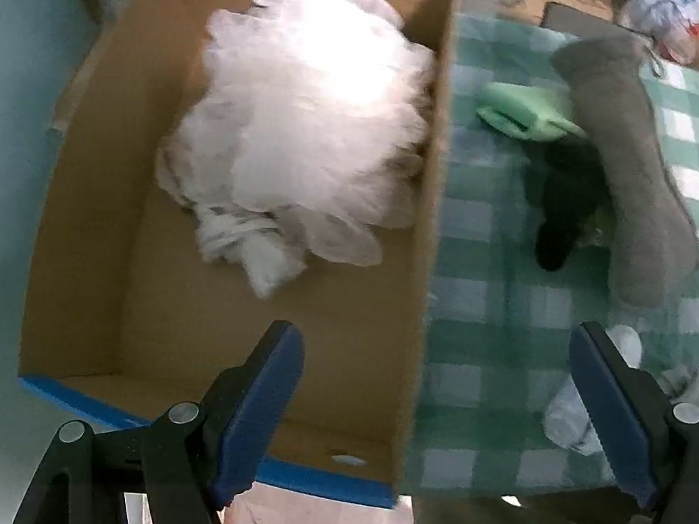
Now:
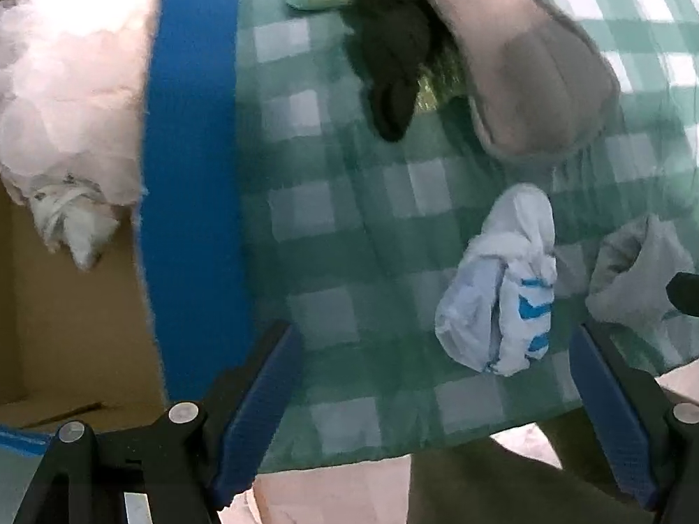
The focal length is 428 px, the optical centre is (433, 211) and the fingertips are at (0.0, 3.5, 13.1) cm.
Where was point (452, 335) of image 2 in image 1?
[559, 422]
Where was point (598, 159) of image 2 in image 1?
[672, 313]
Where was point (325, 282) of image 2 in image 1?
[465, 359]
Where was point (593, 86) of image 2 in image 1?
[687, 261]
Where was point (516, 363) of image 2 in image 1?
[594, 447]
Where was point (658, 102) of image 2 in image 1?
out of view
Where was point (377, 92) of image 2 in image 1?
[546, 228]
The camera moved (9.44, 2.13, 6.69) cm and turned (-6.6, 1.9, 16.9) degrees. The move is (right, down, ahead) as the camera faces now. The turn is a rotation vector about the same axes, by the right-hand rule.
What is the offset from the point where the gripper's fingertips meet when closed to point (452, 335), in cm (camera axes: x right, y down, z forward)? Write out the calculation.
Same point in image 1: (559, 422)
Lens distortion: too large to triangulate
Estimated depth ≈ 18.5 cm
Right of the camera = (x - centre x) * depth / focal length = (452 - 433) * 18.5 / 428 = 0.8 cm
Down from the camera = (y - centre y) * depth / focal length = (335 - 211) * 18.5 / 428 = 5.4 cm
Offset = (right, down, depth) - fingertips = (0.8, 5.4, 18.5) - (0.0, 3.5, 13.1) = (0.8, 1.9, 5.4) cm
Between the fingers? no
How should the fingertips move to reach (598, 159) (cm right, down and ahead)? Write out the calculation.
Same point in image 1: (672, 313)
Lens distortion: too large to triangulate
Estimated depth ≈ 24.7 cm
Right of the camera ≈ 10.2 cm
Down from the camera ≈ -3.2 cm
Offset = (right, down, depth) - fingertips = (10.2, -3.2, 24.7) - (0.0, 3.5, 13.1) = (10.2, -6.7, 11.6) cm
Between the fingers? no
